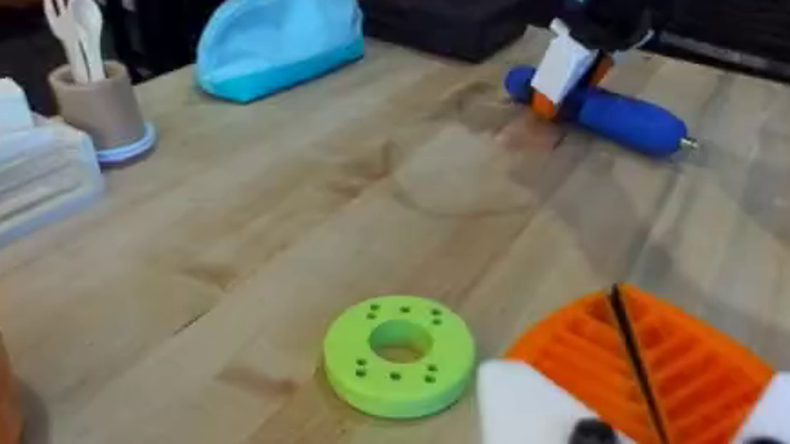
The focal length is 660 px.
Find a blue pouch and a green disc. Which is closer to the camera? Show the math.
Blue pouch: at (281, 31), depth ≈ 70.0 cm
Green disc: at (400, 346), depth ≈ 40.7 cm
Comparison: 40.7 < 70.0
Closer: green disc
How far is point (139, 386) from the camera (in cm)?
37.1
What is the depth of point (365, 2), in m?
0.836
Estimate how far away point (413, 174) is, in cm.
58.8
